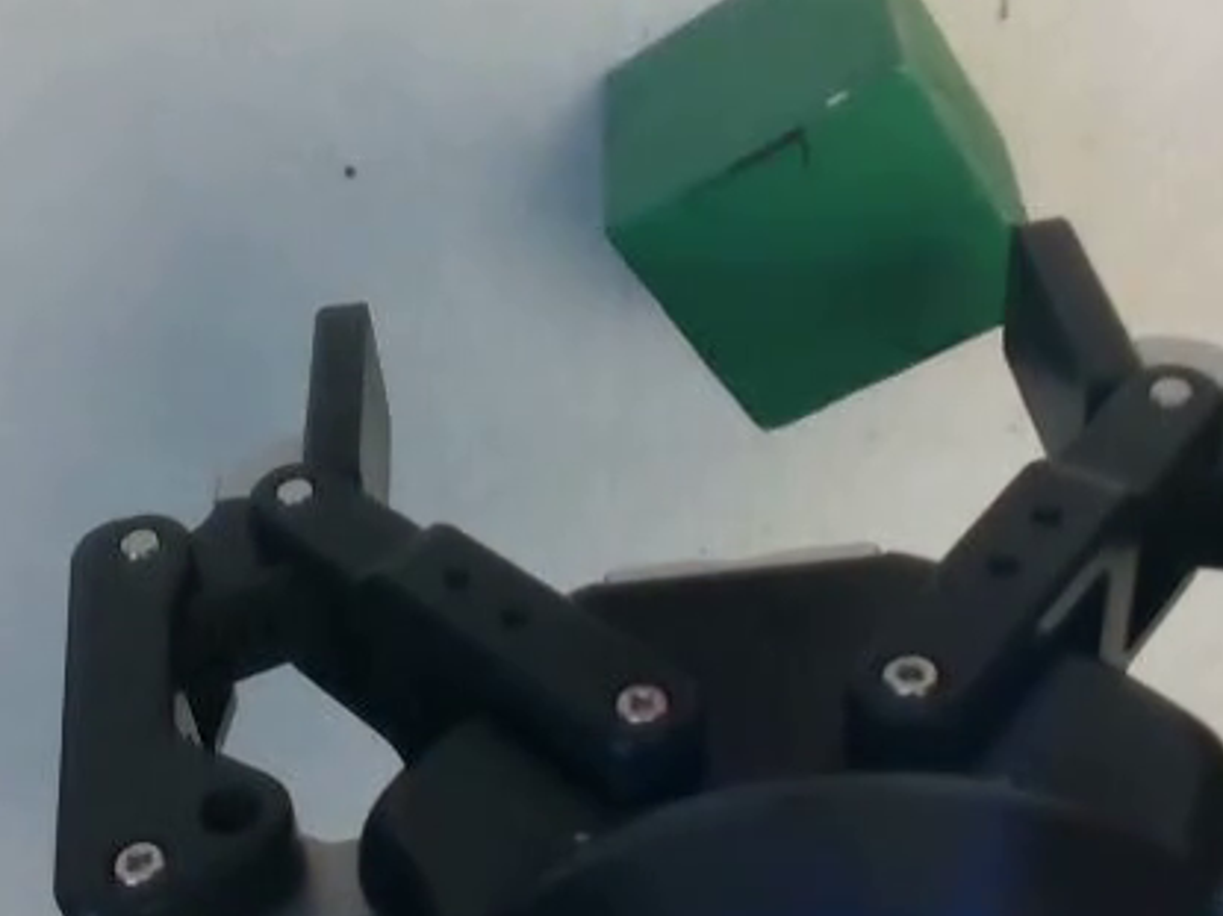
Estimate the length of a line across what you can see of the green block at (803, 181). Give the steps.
Physical size ≈ 6.7 cm
Edge pixels: (702, 16), (913, 360)
Size in the image = √((913 − 702)² + (360 − 16)²) = 404 px
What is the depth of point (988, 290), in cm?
27.2
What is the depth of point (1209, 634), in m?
0.383
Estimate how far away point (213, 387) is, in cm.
36.1
